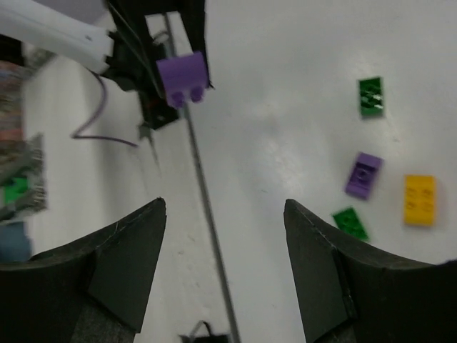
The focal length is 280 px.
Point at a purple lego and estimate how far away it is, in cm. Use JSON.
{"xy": [183, 74], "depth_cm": 19.9}
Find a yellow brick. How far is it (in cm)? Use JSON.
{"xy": [419, 186], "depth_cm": 33.6}
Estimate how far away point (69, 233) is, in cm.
71.3
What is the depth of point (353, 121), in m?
0.419
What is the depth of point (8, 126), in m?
1.720
